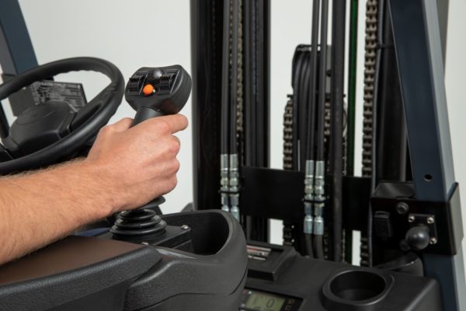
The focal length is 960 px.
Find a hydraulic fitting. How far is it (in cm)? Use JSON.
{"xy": [224, 182], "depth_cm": 170.1}
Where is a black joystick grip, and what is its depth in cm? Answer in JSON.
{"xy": [147, 106], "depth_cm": 121.8}
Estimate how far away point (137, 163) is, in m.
1.201
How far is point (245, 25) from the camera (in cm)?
168.4
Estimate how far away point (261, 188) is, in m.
1.706
